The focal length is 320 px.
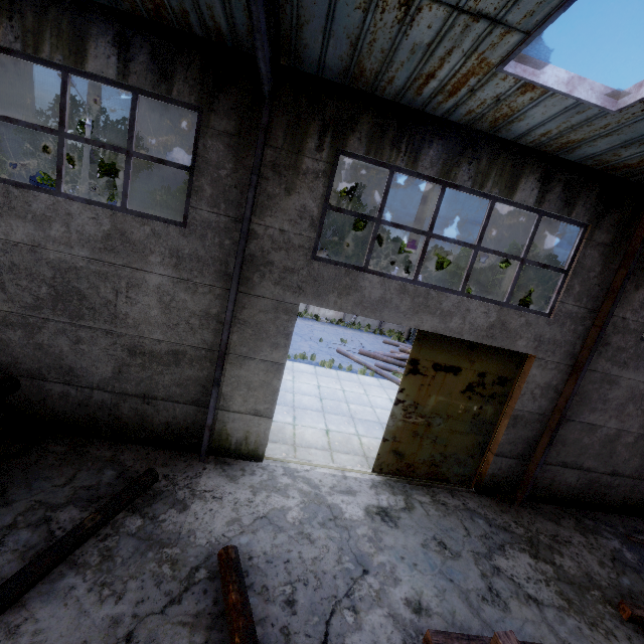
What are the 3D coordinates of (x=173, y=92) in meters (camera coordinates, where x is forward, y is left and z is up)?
(5.49, 2.53, 3.92)

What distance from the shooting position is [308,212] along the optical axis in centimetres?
619

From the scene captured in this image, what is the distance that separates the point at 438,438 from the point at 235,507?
4964 millimetres

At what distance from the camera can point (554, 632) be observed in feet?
17.5

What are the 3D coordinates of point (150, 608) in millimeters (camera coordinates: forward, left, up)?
(4301, 2292, -3824)

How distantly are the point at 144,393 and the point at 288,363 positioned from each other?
7.57m

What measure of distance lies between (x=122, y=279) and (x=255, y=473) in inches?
192

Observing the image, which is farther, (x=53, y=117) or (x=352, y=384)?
(x=53, y=117)

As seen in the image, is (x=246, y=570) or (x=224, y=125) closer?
(x=246, y=570)

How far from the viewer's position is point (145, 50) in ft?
17.4

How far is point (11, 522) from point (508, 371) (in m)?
9.83

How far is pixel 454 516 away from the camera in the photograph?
289 inches

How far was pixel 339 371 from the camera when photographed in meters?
14.6

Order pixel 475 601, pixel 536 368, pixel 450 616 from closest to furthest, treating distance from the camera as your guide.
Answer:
pixel 450 616, pixel 475 601, pixel 536 368

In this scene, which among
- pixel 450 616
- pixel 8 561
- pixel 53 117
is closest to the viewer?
pixel 8 561

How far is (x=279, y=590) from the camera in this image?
492 cm

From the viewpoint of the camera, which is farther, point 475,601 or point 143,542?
point 475,601

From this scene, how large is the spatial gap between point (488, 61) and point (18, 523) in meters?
9.63

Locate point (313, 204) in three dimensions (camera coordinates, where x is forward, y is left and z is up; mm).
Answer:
(6160, 164, 2243)

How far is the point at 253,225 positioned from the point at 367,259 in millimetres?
2360

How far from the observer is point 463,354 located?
24.7 ft

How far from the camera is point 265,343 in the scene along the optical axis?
6.77 metres

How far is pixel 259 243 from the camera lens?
20.5ft
